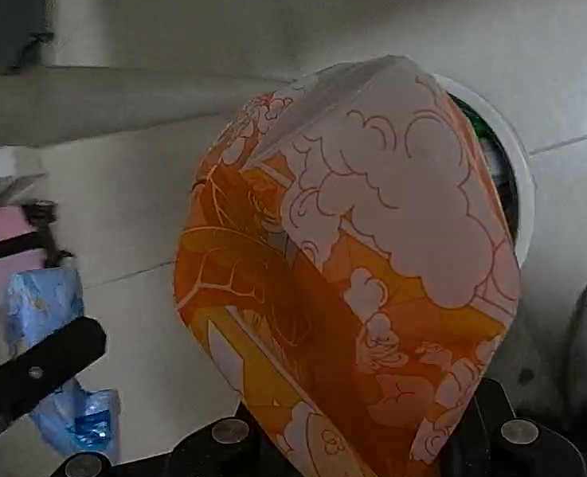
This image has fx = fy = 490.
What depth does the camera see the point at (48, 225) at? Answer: 1.156 m
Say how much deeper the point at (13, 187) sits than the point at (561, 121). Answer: 0.625 m
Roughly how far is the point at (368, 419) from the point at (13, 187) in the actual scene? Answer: 1.336 m
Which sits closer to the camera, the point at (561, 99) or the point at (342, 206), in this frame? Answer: the point at (342, 206)
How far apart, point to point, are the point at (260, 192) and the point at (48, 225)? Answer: 1.240 m
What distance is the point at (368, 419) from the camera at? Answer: 0.082 m
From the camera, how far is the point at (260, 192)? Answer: 0.088 m
